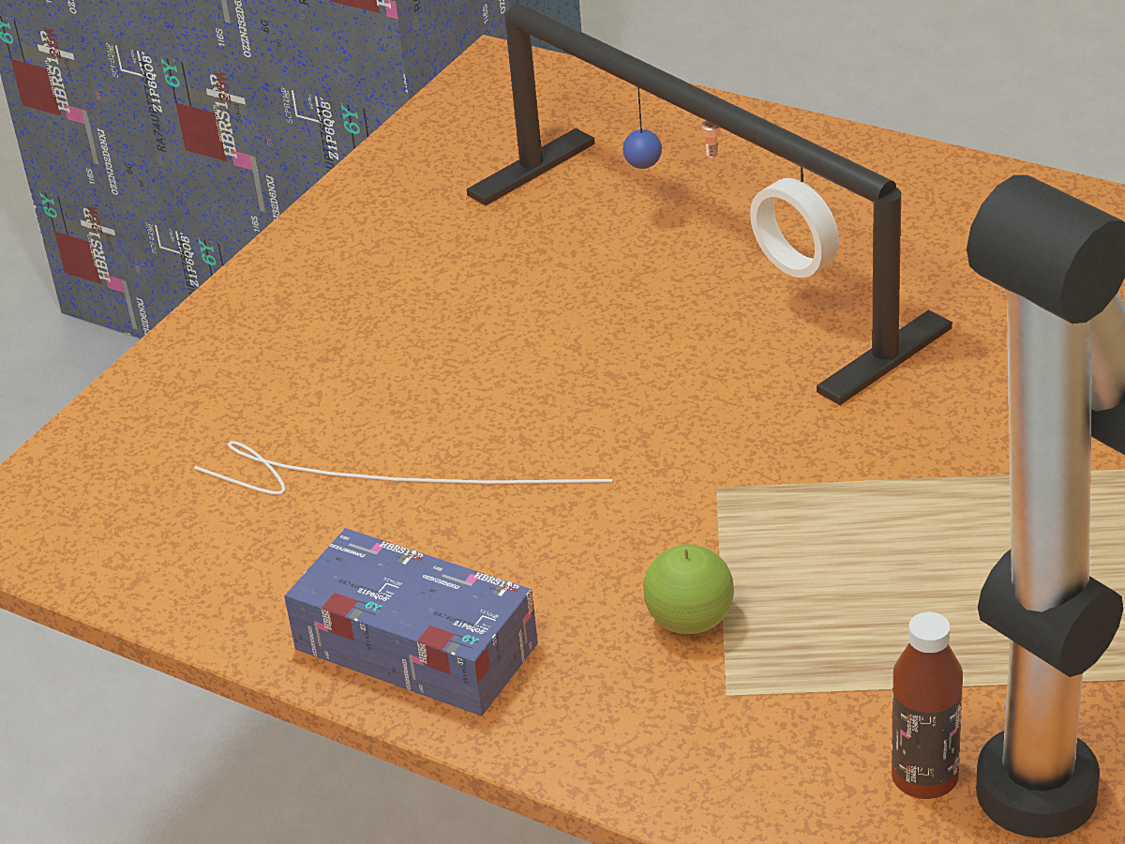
What is the range offset of the bolt @ 711,138 behind pixel 957,760? Report lengths in meters. Round it. 0.5 meters
Could you tell me how far apart the bolt @ 711,138 and the box @ 412,620 really are? Report lengths in meters. Round it. 0.6 meters
is pixel 183,527 more distant from the lens than the bottle @ 926,711
Answer yes or no. yes
Compare pixel 598,4 with pixel 545,587: which one is closer to the camera? pixel 545,587
